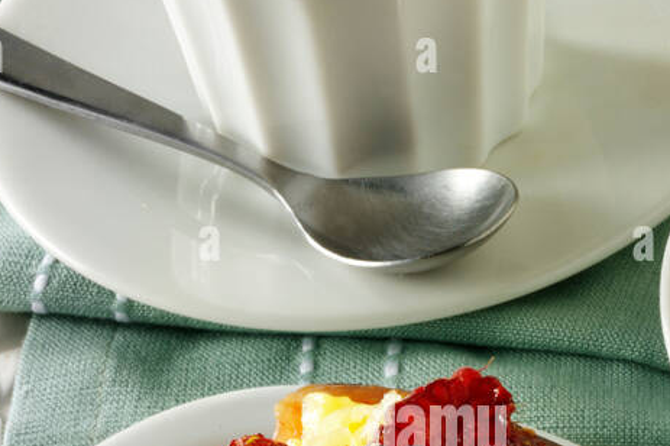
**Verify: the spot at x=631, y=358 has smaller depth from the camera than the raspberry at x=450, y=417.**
No.

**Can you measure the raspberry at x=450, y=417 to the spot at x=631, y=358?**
Roughly 8.5 centimetres.

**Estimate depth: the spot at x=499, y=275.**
Roughly 41.2 centimetres.

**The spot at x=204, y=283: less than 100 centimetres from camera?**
Yes.

